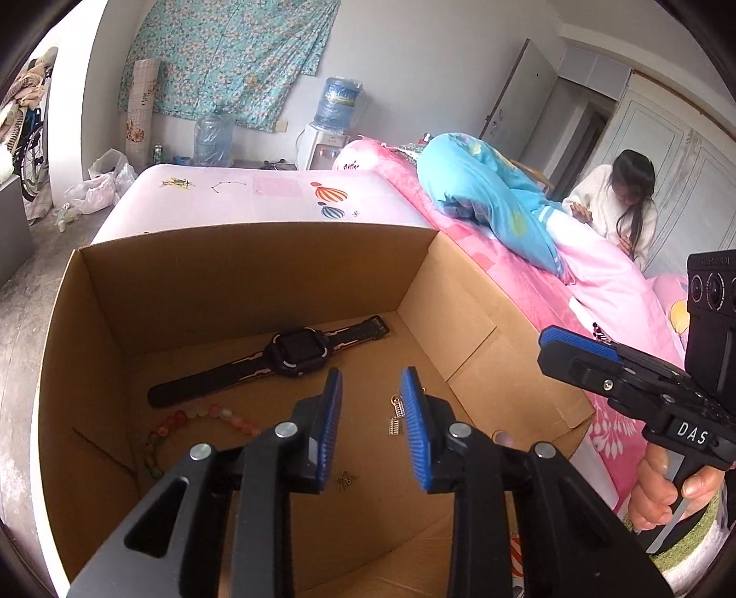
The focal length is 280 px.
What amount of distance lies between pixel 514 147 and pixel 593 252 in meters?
2.410

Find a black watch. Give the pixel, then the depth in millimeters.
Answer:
[299, 352], 219 millimeters

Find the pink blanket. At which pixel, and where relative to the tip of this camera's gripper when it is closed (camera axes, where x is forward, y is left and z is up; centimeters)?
(515, 272), offset (30.1, -25.3, 10.0)

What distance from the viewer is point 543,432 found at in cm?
17.8

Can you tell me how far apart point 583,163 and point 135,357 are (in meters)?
3.743

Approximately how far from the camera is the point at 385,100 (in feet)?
5.226

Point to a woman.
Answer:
(626, 207)

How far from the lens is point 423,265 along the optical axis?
27.1 cm

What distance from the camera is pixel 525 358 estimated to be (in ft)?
0.634

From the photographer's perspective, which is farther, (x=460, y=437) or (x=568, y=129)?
(x=568, y=129)

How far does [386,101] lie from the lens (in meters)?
1.604

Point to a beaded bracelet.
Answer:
(203,421)

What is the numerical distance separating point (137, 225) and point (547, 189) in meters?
2.209

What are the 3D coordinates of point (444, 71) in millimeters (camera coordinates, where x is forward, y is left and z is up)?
(1489, -571, 1771)

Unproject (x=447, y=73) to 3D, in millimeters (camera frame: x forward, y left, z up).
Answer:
(1499, -599, 1772)

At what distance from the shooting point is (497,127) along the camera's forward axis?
1922 millimetres

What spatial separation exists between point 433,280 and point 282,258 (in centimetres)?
14.3

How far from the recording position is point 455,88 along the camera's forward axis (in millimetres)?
1607

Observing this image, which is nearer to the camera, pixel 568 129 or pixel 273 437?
pixel 273 437

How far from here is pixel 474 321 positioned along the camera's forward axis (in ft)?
0.757

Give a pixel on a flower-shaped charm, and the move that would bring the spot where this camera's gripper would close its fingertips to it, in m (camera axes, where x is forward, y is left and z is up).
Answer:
(346,480), offset (0.042, 0.014, -0.084)

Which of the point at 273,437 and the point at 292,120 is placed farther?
the point at 292,120
